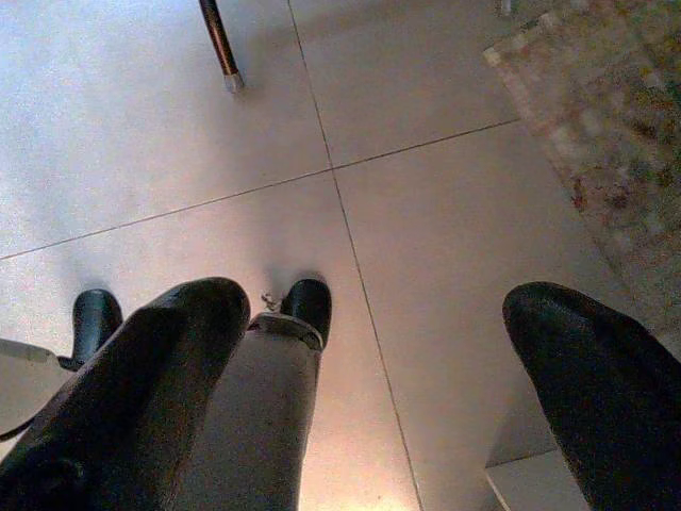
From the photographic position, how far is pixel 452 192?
61.5 centimetres

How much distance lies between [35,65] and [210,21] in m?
0.29

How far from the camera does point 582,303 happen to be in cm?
8.1

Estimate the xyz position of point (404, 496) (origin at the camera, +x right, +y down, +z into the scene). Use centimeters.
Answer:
(9.3, 35.6, 62.1)

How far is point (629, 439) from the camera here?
0.06 meters

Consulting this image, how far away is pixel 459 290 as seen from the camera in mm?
613

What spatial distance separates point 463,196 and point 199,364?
58.3 centimetres

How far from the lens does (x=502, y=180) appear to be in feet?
2.04

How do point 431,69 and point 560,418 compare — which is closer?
point 560,418

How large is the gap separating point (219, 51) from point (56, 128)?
270mm

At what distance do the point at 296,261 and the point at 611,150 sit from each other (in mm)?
491

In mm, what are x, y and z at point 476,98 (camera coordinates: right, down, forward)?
(196, -220, 621)

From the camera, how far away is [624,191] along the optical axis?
0.63 meters

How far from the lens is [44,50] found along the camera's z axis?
625mm

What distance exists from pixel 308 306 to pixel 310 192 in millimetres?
161

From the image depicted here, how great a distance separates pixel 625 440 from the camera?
64mm

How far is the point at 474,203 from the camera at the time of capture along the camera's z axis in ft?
2.02

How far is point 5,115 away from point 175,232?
30.3 centimetres

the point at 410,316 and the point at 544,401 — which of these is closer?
the point at 544,401

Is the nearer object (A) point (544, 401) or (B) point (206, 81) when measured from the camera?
(A) point (544, 401)

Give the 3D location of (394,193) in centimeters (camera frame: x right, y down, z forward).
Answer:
(7.6, -8.2, 61.3)
